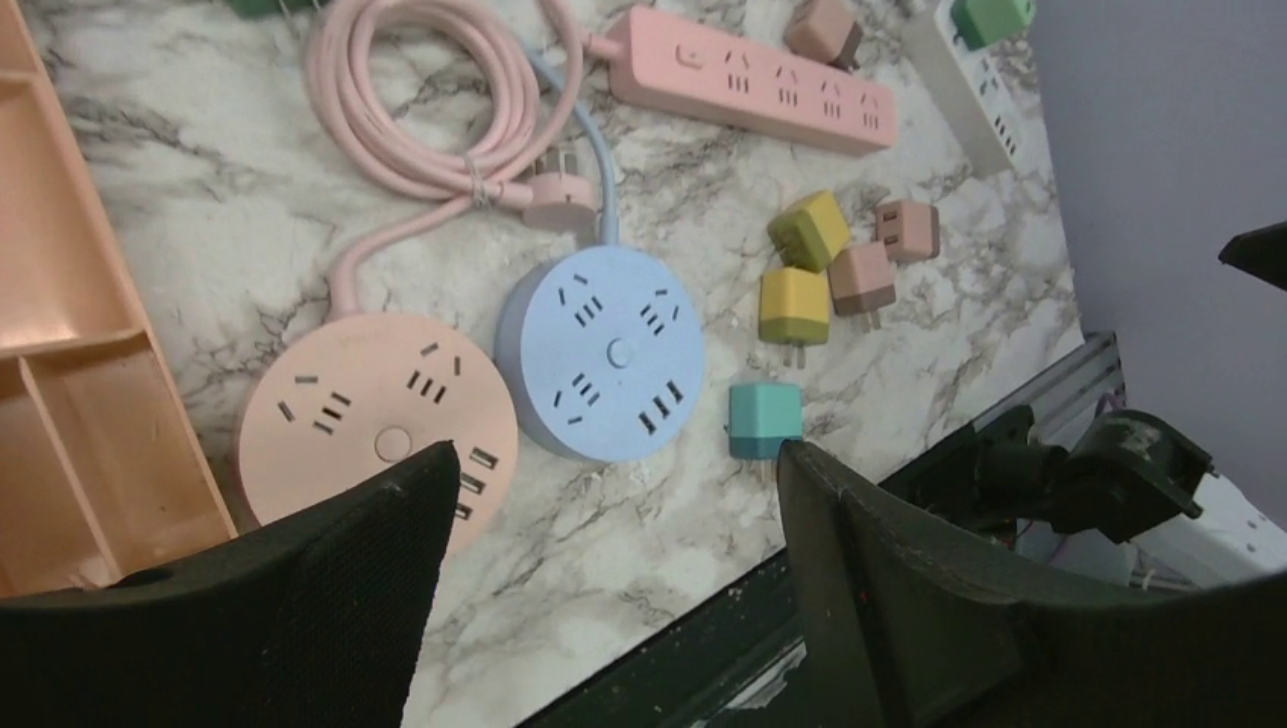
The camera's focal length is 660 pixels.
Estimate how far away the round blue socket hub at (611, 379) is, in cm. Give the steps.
Real size ≈ 10.5 cm
Edges: (566, 258), (640, 457)
Size in the image = √((640 − 566)² + (457 − 258)²) = 212 px
Distance from the camera = focal length × real size ÷ size in the image = 660 × 10.5 ÷ 212 = 32.7 cm
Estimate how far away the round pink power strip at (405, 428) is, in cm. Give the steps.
Real size ≈ 10.5 cm
Edges: (247, 406), (516, 445)
Size in the image = √((516 − 247)² + (445 − 406)²) = 272 px
Distance from the camera = focal length × real size ÷ size in the image = 660 × 10.5 ÷ 272 = 25.5 cm
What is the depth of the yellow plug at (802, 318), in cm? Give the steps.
Real size ≈ 4.6 cm
Edges: (758, 315), (830, 321)
Size in the image = √((830 − 758)² + (321 − 315)²) = 72 px
Distance from the camera = focal length × real size ÷ size in the image = 660 × 4.6 ÷ 72 = 42.2 cm
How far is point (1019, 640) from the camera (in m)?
0.056
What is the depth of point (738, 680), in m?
0.403
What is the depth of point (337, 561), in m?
0.089
